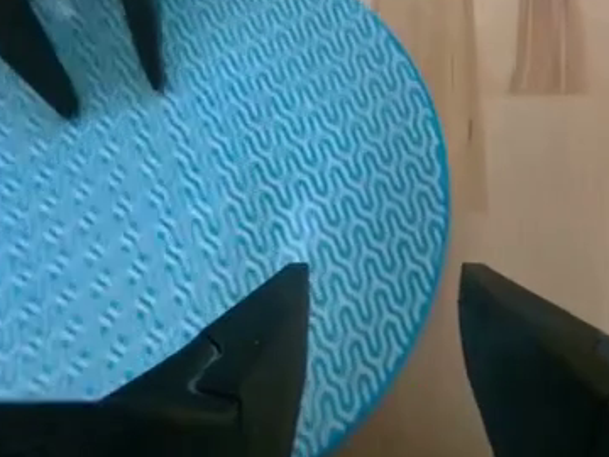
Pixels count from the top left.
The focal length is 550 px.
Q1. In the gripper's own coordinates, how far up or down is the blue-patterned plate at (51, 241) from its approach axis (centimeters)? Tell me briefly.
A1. Shift 2.9 cm down.

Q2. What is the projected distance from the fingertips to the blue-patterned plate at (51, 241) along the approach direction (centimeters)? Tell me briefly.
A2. Something like 8.1 cm.

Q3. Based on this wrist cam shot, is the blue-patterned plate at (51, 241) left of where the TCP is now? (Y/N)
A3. Y

